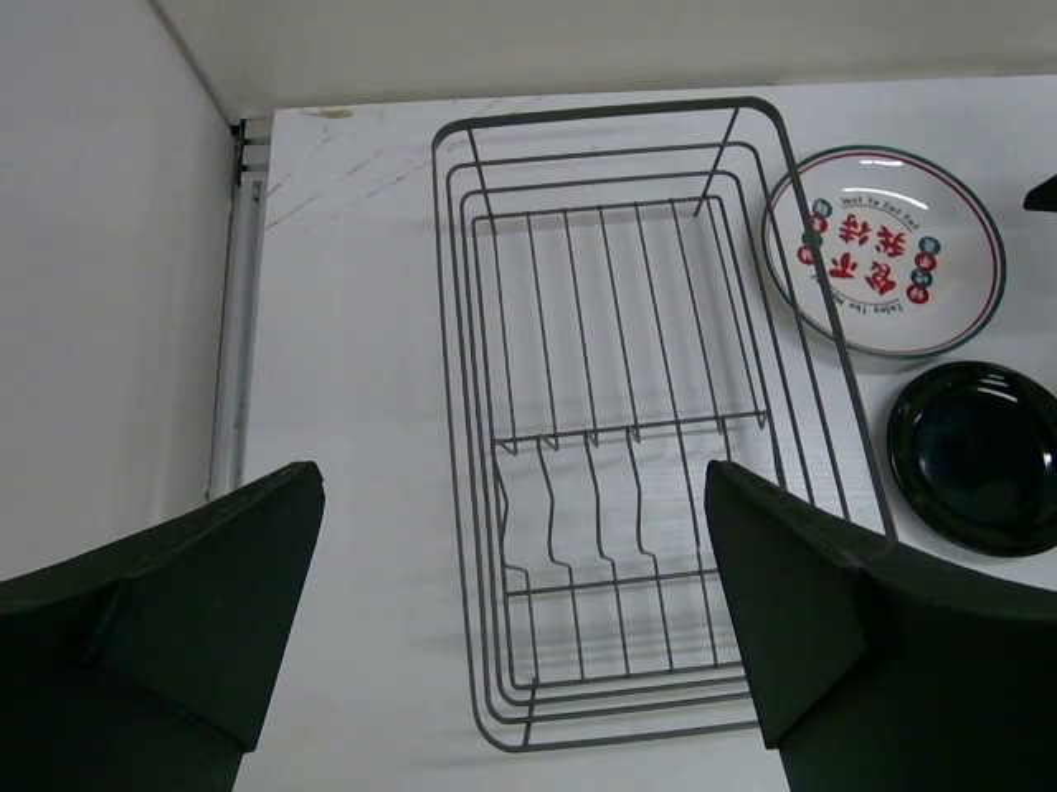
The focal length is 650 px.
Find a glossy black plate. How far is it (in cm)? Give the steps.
Position in the image: (970, 428)
Edge pixels: (971, 363), (971, 548)
Size in the image = 548 - 363 = 185 px
True size ≈ 14.4 cm
Distance = focal length × true size / size in the image = 650 × 14.4 / 185 = 50.6 cm
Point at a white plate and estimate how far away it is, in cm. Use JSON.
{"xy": [909, 240], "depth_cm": 55.0}
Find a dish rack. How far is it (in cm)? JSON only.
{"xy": [625, 350], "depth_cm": 51.7}
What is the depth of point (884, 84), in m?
0.603
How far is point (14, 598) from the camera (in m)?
0.074
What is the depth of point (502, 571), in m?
0.465
